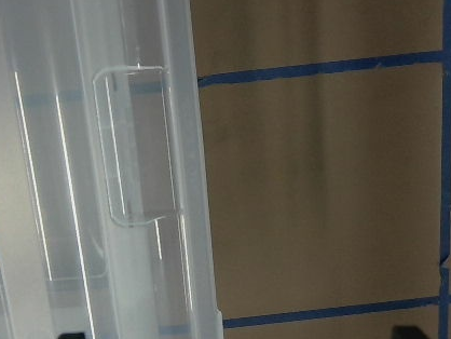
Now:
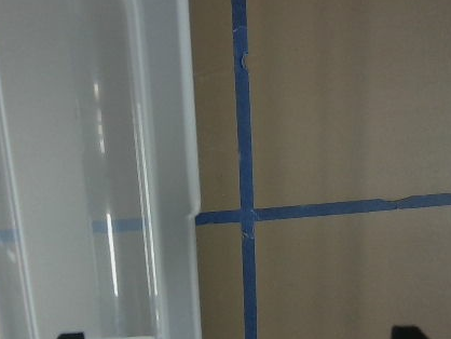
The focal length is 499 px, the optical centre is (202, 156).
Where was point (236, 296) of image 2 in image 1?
[436, 130]
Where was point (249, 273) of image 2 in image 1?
[448, 109]
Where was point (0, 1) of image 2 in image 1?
out of view
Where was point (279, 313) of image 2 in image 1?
out of view
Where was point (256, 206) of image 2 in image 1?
out of view
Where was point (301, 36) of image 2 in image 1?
out of view
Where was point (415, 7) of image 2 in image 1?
out of view
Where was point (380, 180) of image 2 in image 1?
out of view
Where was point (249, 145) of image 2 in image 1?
out of view
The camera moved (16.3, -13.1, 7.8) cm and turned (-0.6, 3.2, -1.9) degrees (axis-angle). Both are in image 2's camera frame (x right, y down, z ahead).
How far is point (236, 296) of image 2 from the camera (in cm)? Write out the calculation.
Match in image 1: (436, 130)
Lens distortion: small
With the camera's turn undone = (436, 130) rotated by (0.6, -3.2, 1.9) degrees = (404, 133)
Disparity in x = 404 - 236 = 168 px
Pixels from centre = 404 - 202 = 202 px
Depth = (focal length * move right - pixels from centre * move ahead) / disparity = (499 * 16.3 - 202 * 7.8) / 168 = (8133.7 - 1575.6) / 168 = 6558.1 / 168 = 39.0 cm
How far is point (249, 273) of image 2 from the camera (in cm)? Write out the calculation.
Match in image 1: (448, 109)
Lens distortion: small
With the camera's turn undone = (448, 109) rotated by (0.6, -3.2, 1.9) degrees = (416, 113)
Disparity in x = 416 - 249 = 167 px
Pixels from centre = 416 - 202 = 214 px
Depth = (focal length * move right - pixels from centre * move ahead) / disparity = (499 * 16.3 - 214 * 7.8) / 167 = (8133.7 - 1669.2) / 167 = 6464.5 / 167 = 38.7 cm
